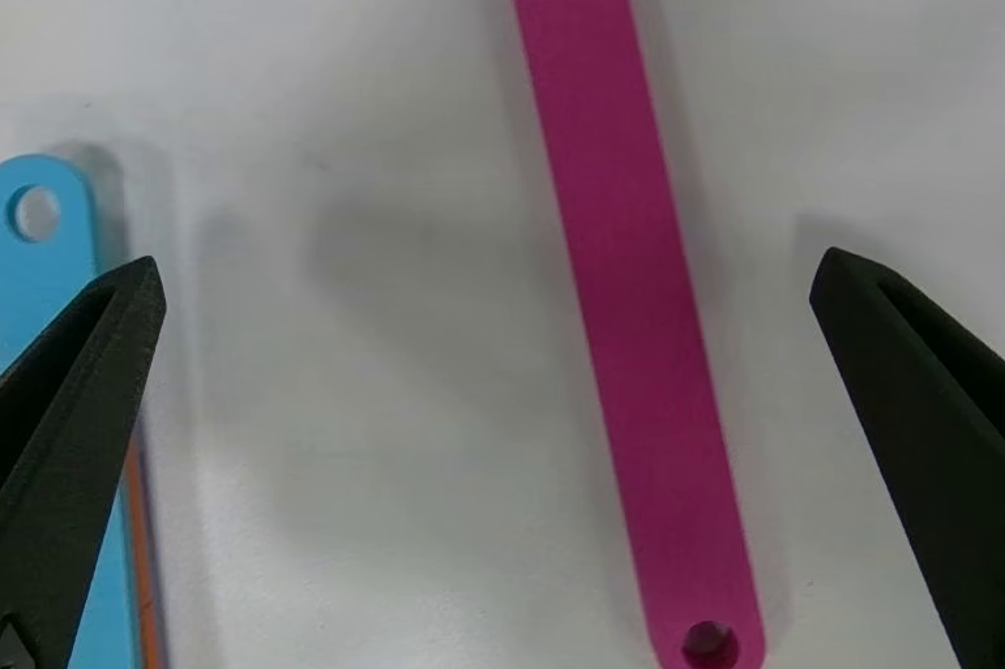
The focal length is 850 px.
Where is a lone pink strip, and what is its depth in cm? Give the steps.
Position in the image: (632, 309)
Edge pixels: (581, 315), (694, 291)
Size in pixels = sqrt((694 - 581)**2 + (315 - 291)**2) = 116 px
True size ~ 1.8 cm
Depth = focal length * true size / size in pixels = 850 * 1.8 / 116 = 13.2 cm
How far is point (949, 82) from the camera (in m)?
0.132
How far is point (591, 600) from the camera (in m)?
0.143
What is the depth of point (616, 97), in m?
0.133
